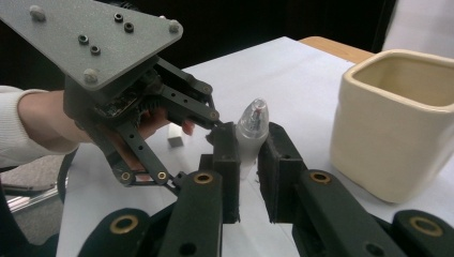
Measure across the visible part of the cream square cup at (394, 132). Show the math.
True size ≈ 13.4 cm
Opposite edges: (383, 199), (408, 50)
Size in pixels = √((408 - 383)² + (199 - 50)²) = 151 px
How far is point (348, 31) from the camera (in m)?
1.213
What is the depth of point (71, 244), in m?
0.226
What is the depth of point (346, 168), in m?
0.228
